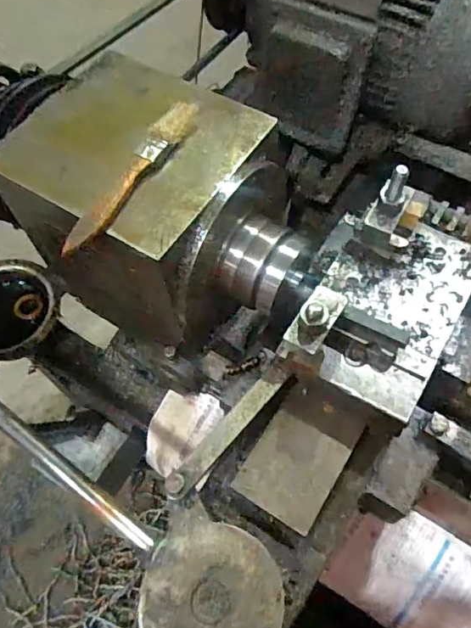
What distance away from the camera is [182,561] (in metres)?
0.37

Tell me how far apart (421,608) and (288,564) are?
0.609ft

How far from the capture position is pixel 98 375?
64.7 cm

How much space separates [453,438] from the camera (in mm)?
410

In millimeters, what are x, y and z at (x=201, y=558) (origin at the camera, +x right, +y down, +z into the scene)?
(-24, 176, 365)

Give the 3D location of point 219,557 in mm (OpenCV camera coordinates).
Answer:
(-12, 176, 365)

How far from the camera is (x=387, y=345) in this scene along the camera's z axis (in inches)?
15.33

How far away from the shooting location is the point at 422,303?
1.375 ft

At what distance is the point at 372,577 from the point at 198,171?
16.17 inches

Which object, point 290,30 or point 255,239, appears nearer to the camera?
point 255,239

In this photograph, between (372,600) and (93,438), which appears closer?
(372,600)

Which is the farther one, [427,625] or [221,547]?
[427,625]

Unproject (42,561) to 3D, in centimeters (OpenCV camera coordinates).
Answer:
(-45.0, 57.8, 118.8)

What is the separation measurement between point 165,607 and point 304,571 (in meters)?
0.10

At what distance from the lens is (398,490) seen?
403 millimetres

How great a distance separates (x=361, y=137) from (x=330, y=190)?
8.6 centimetres

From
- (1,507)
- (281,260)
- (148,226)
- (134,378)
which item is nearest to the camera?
(148,226)

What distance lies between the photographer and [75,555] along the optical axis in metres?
1.19

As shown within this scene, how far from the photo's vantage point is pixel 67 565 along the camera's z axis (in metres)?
1.18

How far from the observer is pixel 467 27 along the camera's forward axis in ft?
1.62

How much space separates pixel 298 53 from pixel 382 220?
223 millimetres

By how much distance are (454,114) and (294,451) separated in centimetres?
39.4

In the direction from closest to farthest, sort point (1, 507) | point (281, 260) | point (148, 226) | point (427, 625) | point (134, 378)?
point (148, 226)
point (281, 260)
point (427, 625)
point (134, 378)
point (1, 507)
